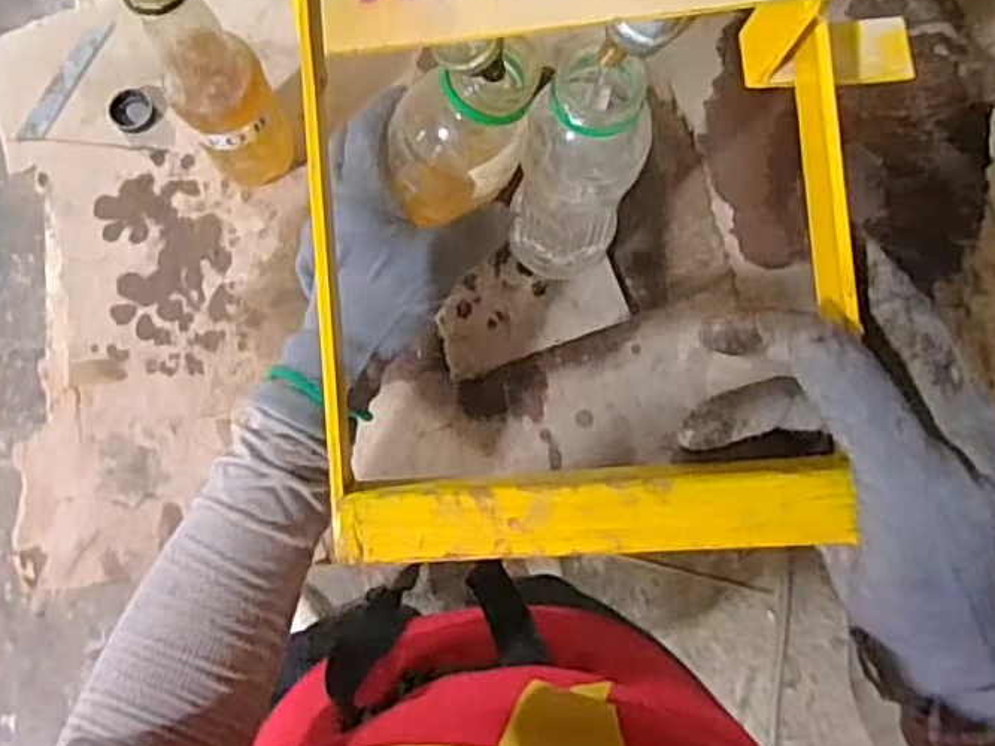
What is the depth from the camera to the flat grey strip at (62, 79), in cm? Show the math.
Edges: (103, 25), (27, 142)
Physical size across the line of sight ≈ 9.9 cm
Size in pixels = √((103 - 27)² + (142 - 25)²) = 140 px
Focal length ≈ 850 px
Depth = focal length × physical size / size in pixels = 850 × 9.9 / 140 = 60.1 cm
